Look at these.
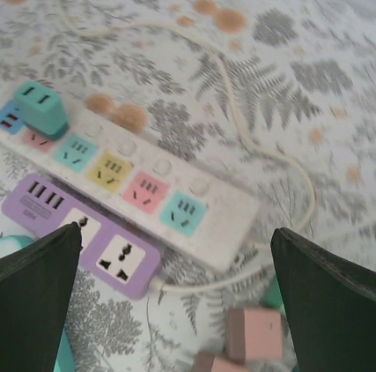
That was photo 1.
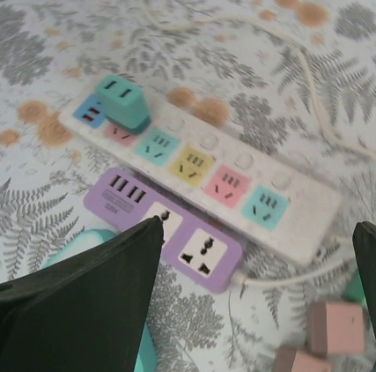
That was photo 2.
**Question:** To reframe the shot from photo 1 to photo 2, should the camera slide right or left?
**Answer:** left

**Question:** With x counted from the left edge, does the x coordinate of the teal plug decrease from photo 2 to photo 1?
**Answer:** yes

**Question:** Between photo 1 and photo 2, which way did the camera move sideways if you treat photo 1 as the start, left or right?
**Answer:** left

